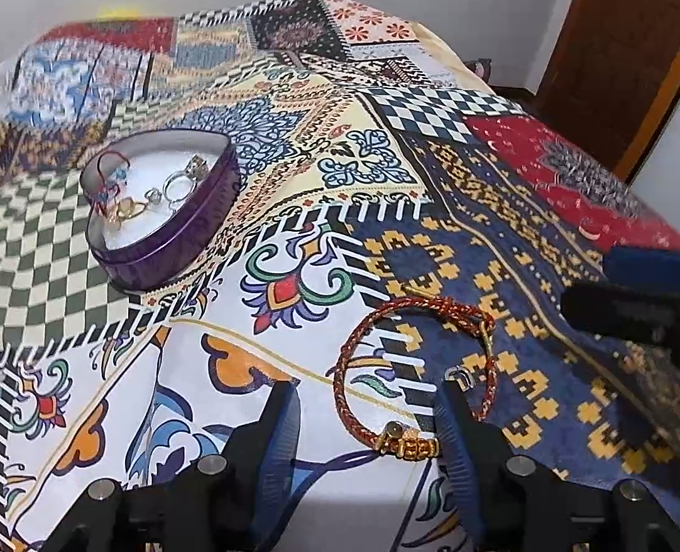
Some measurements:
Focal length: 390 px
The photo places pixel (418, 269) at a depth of 16 cm.
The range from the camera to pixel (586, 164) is 28 cm.
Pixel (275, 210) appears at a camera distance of 18 cm.
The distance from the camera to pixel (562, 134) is 173 cm.
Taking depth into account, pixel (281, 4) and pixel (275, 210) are 66 cm apart.
